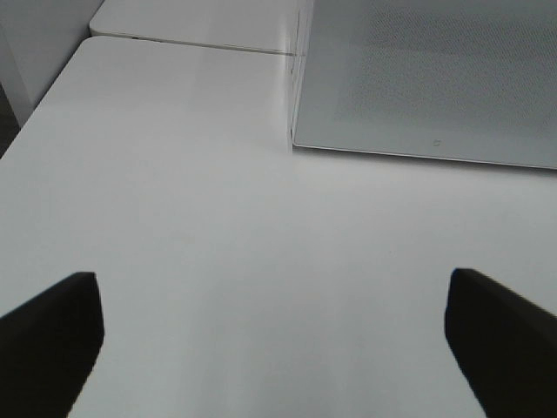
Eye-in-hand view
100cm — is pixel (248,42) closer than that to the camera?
yes
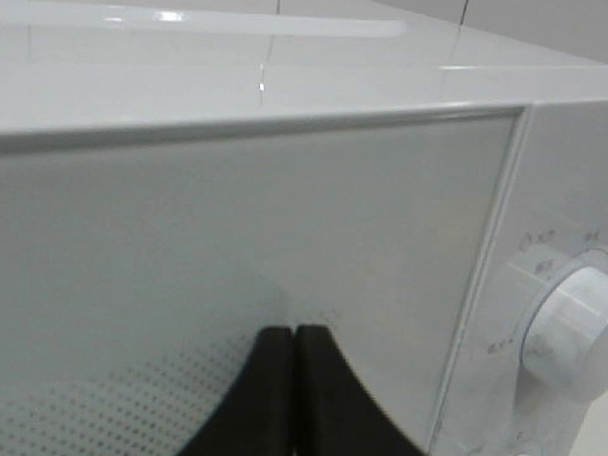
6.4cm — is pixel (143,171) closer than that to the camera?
no
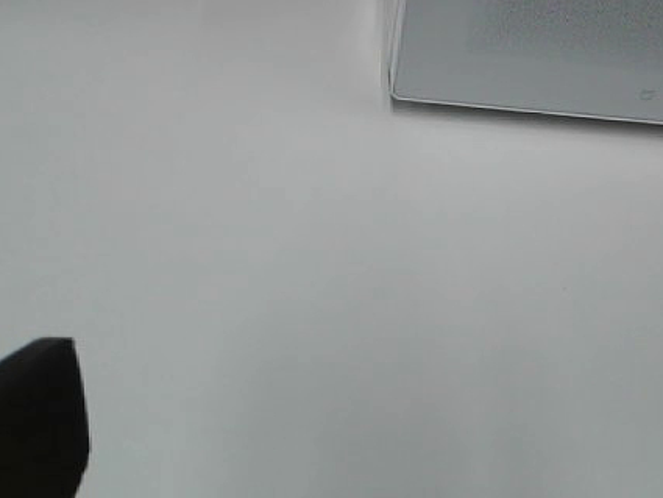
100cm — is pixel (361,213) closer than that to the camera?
yes
